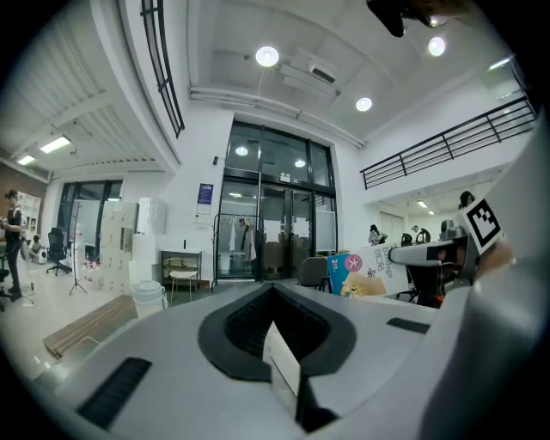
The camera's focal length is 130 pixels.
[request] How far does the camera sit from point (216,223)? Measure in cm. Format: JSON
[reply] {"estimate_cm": 264.5}
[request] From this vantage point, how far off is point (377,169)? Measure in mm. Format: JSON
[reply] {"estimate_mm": 3640}
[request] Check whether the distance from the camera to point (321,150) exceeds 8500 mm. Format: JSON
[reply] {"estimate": false}
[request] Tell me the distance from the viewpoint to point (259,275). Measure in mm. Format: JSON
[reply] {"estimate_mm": 2932}
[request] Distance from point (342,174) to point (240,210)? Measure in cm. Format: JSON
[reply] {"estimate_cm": 346.9}
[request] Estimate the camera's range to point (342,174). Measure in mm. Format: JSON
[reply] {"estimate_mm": 3895}
